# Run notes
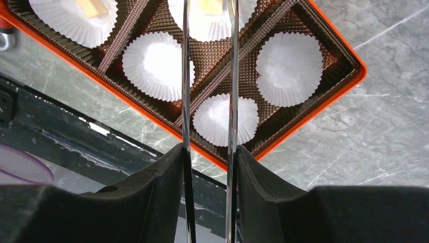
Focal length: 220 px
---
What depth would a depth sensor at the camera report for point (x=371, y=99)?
about 29.3 cm
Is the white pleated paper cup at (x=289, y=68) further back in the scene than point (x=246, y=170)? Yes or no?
yes
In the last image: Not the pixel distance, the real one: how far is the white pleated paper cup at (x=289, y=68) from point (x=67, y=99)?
about 31.3 cm
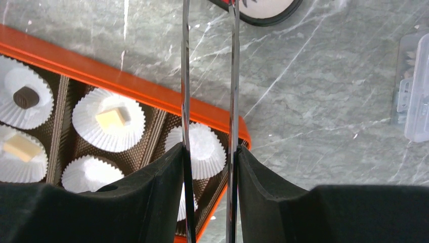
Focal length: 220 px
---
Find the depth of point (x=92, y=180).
about 30.6 cm
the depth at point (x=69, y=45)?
about 25.2 cm
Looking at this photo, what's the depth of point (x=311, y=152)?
about 33.3 cm
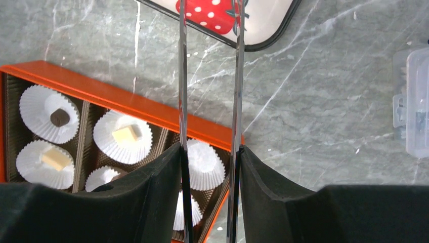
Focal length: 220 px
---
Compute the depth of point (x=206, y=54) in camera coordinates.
about 28.7 cm
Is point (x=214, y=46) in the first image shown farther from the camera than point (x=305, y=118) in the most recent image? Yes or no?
no
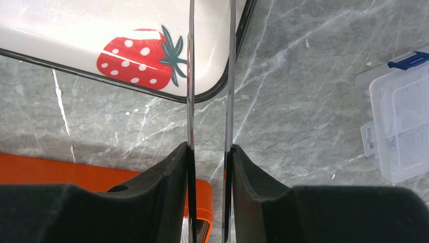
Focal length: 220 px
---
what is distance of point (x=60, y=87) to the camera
about 22.7 cm
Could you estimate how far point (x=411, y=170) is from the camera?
about 25.2 cm
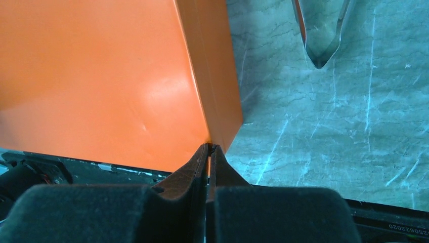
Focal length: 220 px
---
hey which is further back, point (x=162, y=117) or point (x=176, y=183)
point (x=162, y=117)
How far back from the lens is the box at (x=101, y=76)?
about 16.7 cm
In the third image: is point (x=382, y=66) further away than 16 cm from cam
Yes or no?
yes
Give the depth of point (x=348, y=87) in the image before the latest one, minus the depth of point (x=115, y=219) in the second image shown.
20.0 cm
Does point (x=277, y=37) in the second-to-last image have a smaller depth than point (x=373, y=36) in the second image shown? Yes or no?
yes
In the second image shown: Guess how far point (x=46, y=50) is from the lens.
about 23.0 cm
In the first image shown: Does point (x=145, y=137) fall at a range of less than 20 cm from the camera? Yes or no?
no
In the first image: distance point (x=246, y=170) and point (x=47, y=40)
about 25.2 cm
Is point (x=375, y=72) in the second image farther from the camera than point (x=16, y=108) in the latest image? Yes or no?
yes
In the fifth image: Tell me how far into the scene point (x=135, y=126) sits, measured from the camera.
about 17.4 cm
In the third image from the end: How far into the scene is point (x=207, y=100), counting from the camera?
about 31.0 cm
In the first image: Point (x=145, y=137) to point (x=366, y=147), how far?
about 34.2 cm
